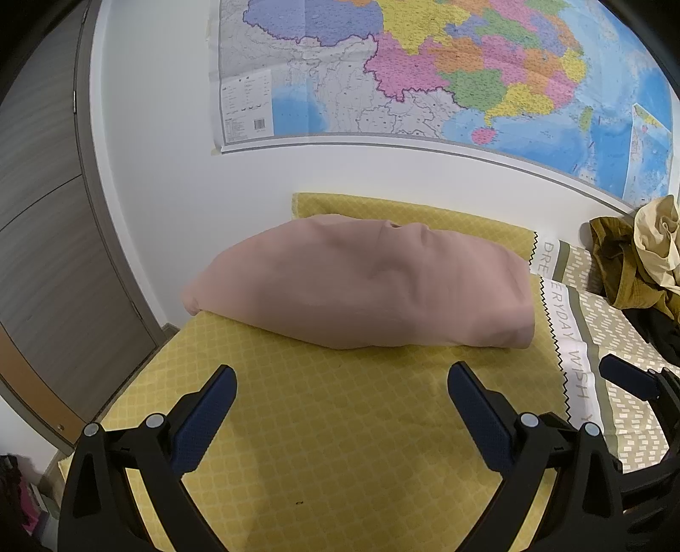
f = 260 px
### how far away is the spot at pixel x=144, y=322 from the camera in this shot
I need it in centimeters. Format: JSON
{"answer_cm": 105.9}

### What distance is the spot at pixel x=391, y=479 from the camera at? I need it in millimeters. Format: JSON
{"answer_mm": 141}

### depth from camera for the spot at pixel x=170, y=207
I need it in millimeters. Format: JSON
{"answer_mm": 661}

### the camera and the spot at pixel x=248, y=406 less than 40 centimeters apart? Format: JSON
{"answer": true}

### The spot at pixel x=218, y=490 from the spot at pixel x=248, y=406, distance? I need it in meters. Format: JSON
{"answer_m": 0.076}

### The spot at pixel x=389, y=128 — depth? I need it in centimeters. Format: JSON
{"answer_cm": 34.7}

